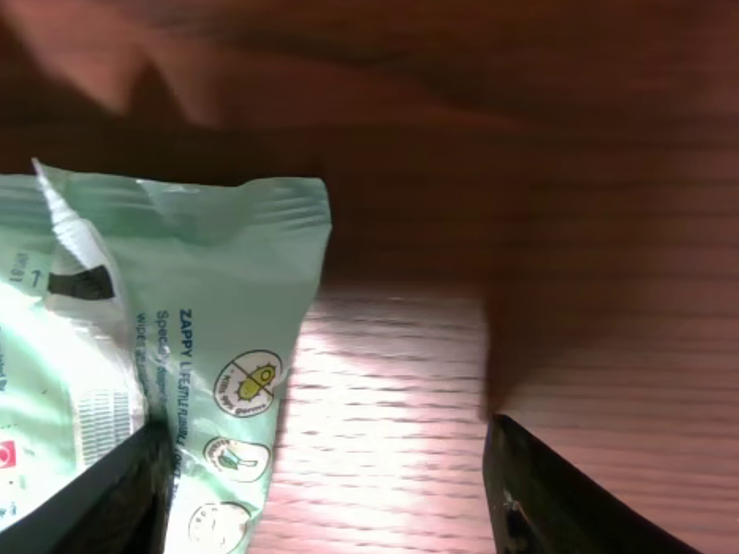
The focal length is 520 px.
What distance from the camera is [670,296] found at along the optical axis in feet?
0.316

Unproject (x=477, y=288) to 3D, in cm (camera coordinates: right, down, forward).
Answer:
(1.9, 0.2, 9.6)

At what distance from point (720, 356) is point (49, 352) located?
11.9cm

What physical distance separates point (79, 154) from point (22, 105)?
13mm

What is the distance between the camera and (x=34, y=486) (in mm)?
86

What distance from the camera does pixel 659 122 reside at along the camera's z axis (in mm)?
86

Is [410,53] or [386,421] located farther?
[386,421]

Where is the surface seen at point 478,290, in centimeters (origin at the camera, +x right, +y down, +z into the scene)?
(2.0, 0.2, 9.7)

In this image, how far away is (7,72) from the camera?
0.275ft

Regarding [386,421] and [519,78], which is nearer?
[519,78]

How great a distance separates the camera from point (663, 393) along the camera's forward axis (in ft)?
0.339

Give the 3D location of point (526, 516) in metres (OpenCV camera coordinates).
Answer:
(0.024, 0.037, 0.081)

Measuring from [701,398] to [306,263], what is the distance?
0.080m

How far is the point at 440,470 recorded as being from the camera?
0.111m

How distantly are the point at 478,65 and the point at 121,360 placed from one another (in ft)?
0.244

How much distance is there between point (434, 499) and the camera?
114 mm

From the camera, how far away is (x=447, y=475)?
0.366 feet

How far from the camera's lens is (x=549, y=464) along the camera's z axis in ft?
0.251

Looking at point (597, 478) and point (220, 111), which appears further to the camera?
point (597, 478)

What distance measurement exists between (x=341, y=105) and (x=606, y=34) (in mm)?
42
